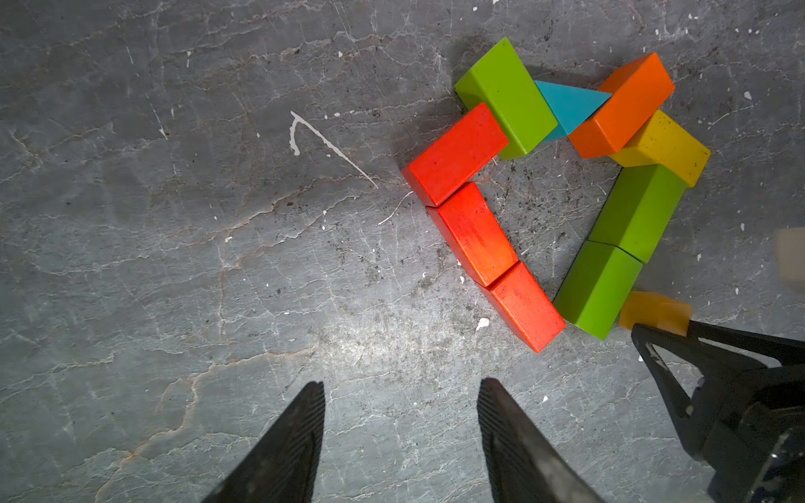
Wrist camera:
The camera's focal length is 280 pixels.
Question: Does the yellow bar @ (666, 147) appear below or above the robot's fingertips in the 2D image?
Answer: above

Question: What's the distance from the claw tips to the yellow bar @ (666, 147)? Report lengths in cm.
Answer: 23.6 centimetres

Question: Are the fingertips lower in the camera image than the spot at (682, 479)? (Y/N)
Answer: N

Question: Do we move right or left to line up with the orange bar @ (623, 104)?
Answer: right

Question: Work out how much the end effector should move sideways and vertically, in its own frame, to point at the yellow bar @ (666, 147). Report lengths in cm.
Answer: right: 18.3 centimetres, then up: 5.5 centimetres

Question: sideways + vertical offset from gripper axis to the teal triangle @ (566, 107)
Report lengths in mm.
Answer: right: 103 millimetres, then up: 79 millimetres

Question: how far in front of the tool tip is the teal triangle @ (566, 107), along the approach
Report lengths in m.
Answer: 0.132 metres

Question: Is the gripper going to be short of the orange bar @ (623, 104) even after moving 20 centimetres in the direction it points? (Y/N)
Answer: N

